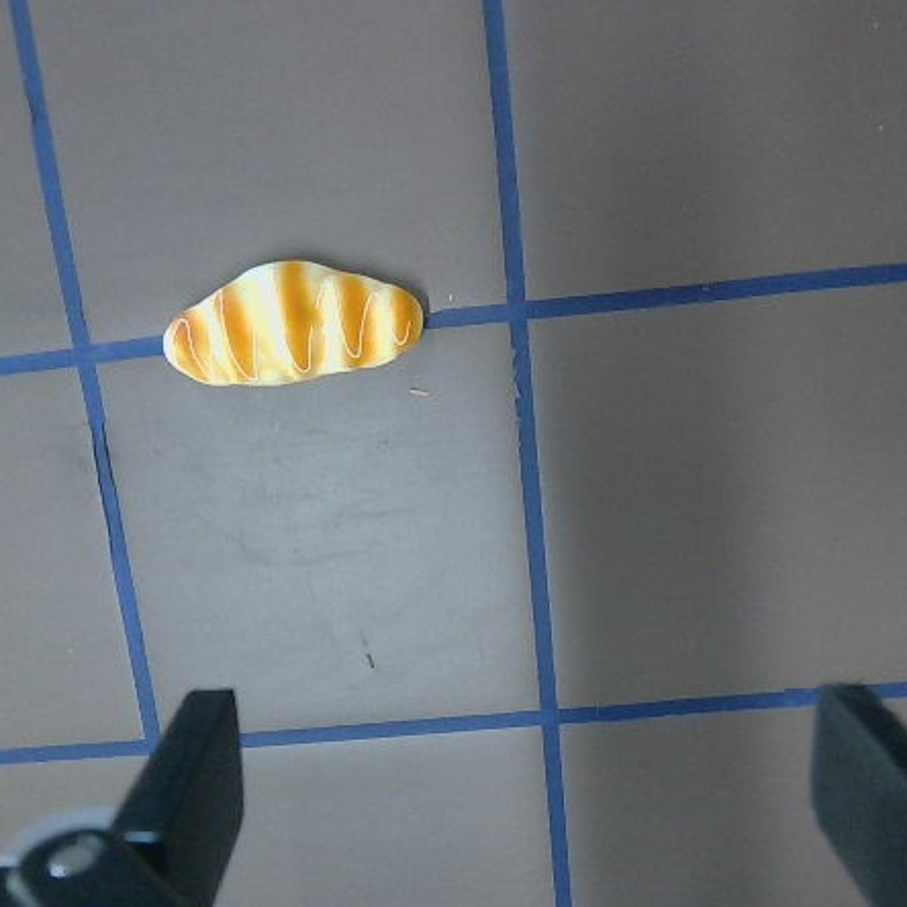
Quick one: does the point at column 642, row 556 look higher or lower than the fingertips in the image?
Higher.
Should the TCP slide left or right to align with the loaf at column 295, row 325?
Left.
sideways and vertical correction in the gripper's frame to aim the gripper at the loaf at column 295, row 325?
4.1 in to the left, 1.6 in up.
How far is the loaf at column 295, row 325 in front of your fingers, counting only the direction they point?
13.8 in.
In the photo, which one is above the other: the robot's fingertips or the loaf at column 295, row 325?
The loaf at column 295, row 325.
